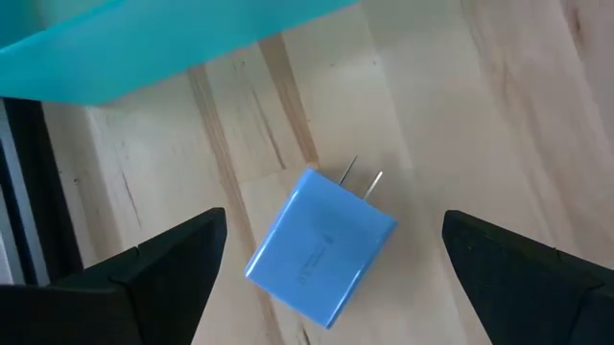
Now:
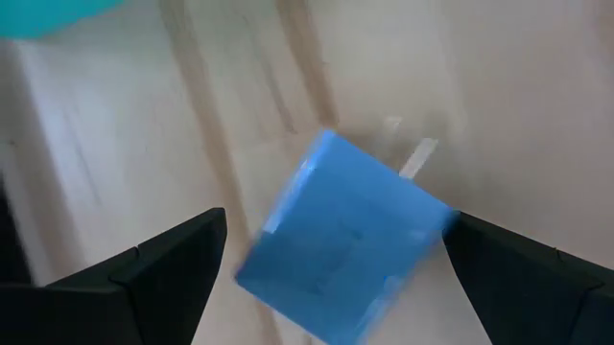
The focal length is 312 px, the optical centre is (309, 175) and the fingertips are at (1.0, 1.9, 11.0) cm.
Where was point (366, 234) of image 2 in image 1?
[336, 240]
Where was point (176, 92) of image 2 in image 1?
[199, 140]
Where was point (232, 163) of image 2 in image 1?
[240, 192]
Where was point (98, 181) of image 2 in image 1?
[140, 208]
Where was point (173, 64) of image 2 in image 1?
[197, 120]
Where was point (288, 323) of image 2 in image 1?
[281, 304]
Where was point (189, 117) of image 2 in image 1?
[209, 158]
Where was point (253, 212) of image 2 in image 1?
[257, 229]
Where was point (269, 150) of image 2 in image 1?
[268, 182]
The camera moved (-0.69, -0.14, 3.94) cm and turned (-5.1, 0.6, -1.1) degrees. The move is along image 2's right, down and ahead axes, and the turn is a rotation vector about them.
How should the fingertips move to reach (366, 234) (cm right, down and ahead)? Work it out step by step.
Same point in image 1: (336, 240)
Lens distortion: small
Corrected for the turn = (336, 240) rotated by (5.1, -0.6, 1.1) degrees = (331, 212)
Parallax in x = 331 - 366 = -35 px
Pixels from centre = 331 - 309 = 22 px
Depth = (focal length * move right - pixels from centre * move ahead) / parallax = (312 * (-0.69) - 22 * 3.94) / (-35) = (-215.28 - 86.68) / (-35) = -301.96 / (-35) = 8.6 cm
Right of the camera = (x - centre x) * depth / focal length = (366 - 309) * 8.6 / 312 = 1.6 cm
Down from the camera = (y - centre y) * depth / focal length = (234 - 175) * 8.6 / 312 = 1.6 cm
From the fingertips = (right, down, depth) - fingertips = (1.6, 1.6, 8.6) - (1.0, 1.9, 11.0) = (0.6, -0.3, -2.4) cm
Would closing now pinch that exact spot? maybe
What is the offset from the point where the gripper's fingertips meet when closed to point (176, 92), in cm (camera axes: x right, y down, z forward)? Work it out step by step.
Same point in image 1: (199, 140)
Lens distortion: small
Corrected for the turn = (199, 140) rotated by (5.1, -0.6, 1.1) degrees = (195, 109)
Parallax in x = 195 - 176 = 19 px
Pixels from centre = 195 - 309 = -114 px
Depth = (focal length * move right - pixels from centre * move ahead) / parallax = (312 * (-0.69) - (-114) * 3.94) / 19 = (-215.28 - (-449.16)) / 19 = 233.88 / 19 = 12.3 cm
Right of the camera = (x - centre x) * depth / focal length = (176 - 309) * 12.3 / 312 = -5.2 cm
Down from the camera = (y - centre y) * depth / focal length = (92 - 175) * 12.3 / 312 = -3.3 cm
From the fingertips = (right, down, depth) - fingertips = (-5.2, -3.3, 12.3) - (1.0, 1.9, 11.0) = (-6.2, -5.2, 1.3) cm
Would closing now pinch that exact spot? no
